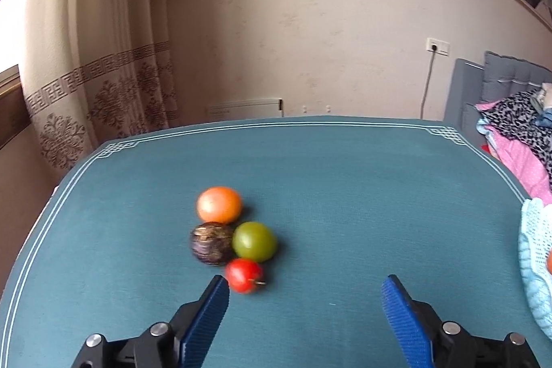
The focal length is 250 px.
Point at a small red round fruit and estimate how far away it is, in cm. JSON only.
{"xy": [244, 276], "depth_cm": 17.4}
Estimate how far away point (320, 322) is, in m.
0.17
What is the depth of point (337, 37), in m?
1.06
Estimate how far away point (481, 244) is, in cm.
22.4
